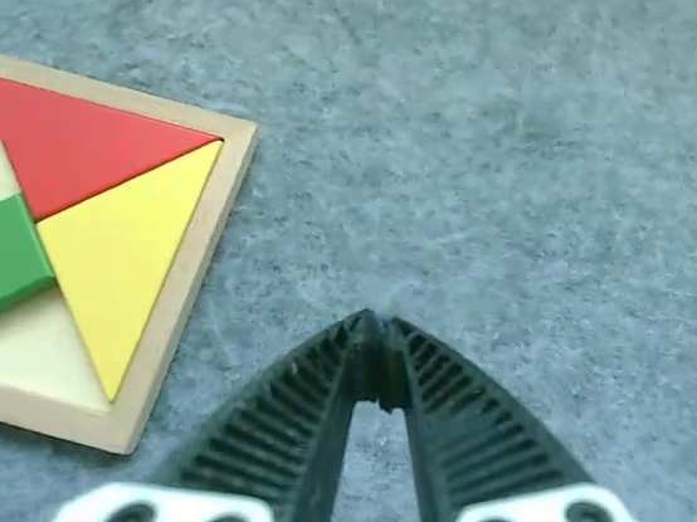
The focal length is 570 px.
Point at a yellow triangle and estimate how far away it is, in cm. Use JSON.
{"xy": [113, 244], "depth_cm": 19.4}
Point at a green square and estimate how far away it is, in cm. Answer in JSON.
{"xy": [27, 273], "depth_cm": 18.8}
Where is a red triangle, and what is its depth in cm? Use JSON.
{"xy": [71, 147], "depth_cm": 20.4}
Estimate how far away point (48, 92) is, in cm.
21.1
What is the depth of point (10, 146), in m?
0.202
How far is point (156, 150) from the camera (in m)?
0.206
